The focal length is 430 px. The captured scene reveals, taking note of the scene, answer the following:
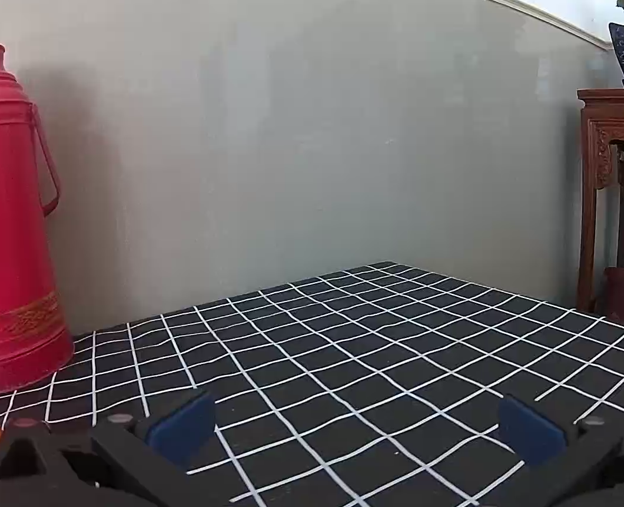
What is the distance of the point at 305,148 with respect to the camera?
24.40 inches

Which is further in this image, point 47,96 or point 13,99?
point 47,96

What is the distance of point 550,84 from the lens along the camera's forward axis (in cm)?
86.7

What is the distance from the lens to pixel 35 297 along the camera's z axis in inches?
14.70

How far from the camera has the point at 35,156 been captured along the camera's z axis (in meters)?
0.385

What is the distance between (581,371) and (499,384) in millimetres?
71

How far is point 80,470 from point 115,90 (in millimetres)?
528

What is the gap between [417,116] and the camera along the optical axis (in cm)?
70.2

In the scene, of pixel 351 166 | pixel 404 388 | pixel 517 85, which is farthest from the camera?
pixel 517 85

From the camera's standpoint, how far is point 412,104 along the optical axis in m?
0.696

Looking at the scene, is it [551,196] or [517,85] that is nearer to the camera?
[517,85]

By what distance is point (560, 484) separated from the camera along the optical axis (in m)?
0.056

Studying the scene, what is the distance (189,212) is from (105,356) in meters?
0.220

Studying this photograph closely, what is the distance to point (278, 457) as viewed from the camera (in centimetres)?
24.2

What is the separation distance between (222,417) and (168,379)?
3.54 inches

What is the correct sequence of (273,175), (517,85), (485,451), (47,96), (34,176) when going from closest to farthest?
(485,451)
(34,176)
(47,96)
(273,175)
(517,85)

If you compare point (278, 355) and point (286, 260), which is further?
point (286, 260)

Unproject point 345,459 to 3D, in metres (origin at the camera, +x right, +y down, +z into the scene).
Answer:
(0.017, 0.119, 0.233)

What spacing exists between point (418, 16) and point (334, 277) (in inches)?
18.97

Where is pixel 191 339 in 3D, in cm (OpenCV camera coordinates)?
(-12.8, 8.8, 44.4)

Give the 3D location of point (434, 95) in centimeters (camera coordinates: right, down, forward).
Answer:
(20.8, -28.0, 71.4)

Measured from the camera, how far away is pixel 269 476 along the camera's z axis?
225 mm

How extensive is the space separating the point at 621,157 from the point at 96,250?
3.744 ft
